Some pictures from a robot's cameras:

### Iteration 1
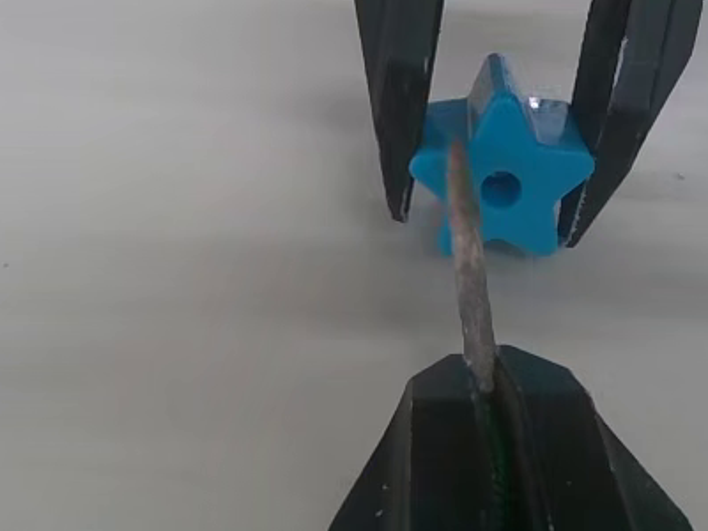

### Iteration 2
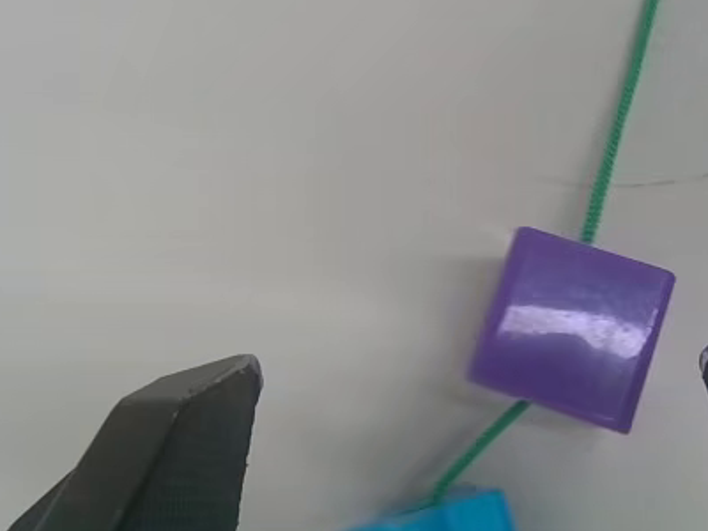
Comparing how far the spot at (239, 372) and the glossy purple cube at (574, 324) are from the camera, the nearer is the spot at (239, 372).
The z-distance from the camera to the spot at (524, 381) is twelve centimetres.
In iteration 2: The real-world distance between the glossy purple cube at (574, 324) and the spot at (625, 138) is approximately six centimetres.
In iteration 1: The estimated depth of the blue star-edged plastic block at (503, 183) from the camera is thirteen centimetres.
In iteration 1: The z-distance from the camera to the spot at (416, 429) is seven centimetres.
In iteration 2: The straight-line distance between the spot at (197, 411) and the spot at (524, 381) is six centimetres.
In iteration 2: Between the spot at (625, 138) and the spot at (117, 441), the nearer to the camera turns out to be the spot at (117, 441).
